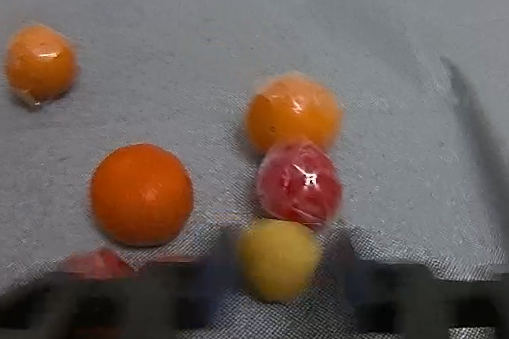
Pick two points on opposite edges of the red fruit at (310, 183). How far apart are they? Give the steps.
Real size ~ 2.9 cm
Edge pixels: (258, 171), (342, 191)
Apparent size = sqrt((342 - 258)**2 + (191 - 171)**2) = 86 px
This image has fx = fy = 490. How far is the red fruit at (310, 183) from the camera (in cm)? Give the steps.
Distance from the camera = focal length * real size / apparent size = 490 * 2.9 / 86 = 16.5 cm
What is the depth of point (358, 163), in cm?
19.6
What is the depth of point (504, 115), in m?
0.22
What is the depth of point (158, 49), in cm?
25.6
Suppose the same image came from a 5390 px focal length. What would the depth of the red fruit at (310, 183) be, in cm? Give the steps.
Distance from the camera = focal length * real size / apparent size = 5390 * 2.9 / 86 = 181.8 cm
